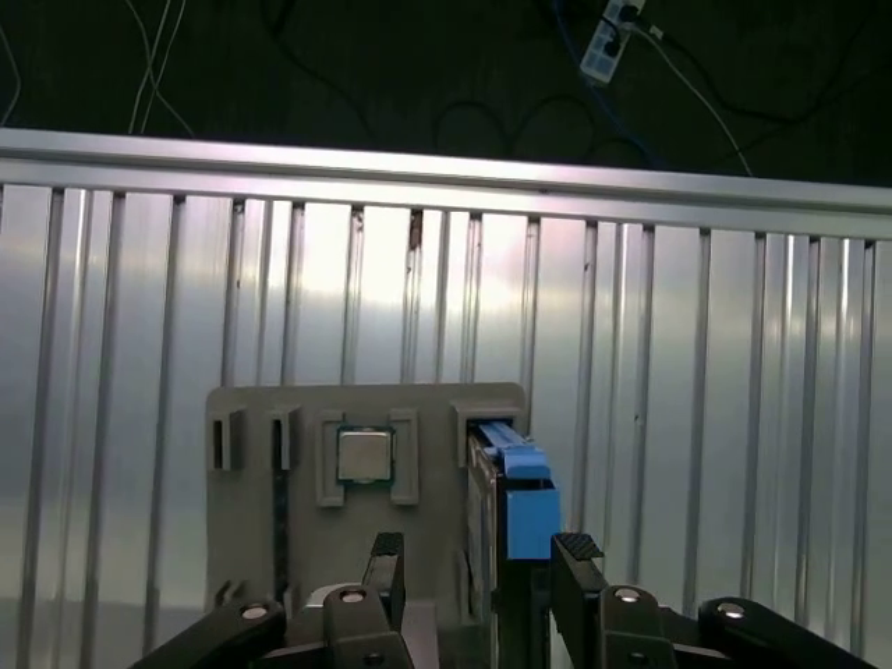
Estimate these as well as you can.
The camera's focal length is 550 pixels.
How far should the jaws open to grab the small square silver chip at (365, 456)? 0.033 metres.
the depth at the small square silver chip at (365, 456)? 0.346 metres.
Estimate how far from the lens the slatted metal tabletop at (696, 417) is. 0.376 metres.
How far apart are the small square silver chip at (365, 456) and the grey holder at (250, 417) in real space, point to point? 0.080 metres.
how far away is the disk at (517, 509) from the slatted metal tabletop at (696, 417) 0.221 metres.
